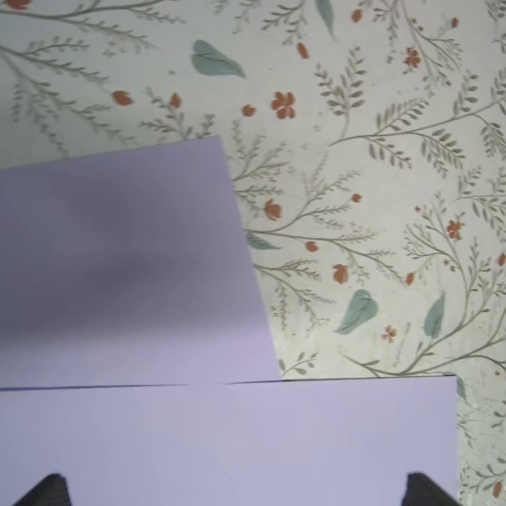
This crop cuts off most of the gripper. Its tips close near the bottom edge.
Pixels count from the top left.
depth to the lilac sheet at [6, 263]: 0.164 m
the lilac sheet at [6, 263] lateral side relative to the gripper: Left
in-hand camera vertical offset from the gripper's centerline to the lilac sheet at [6, 263]: Up 0.025 m
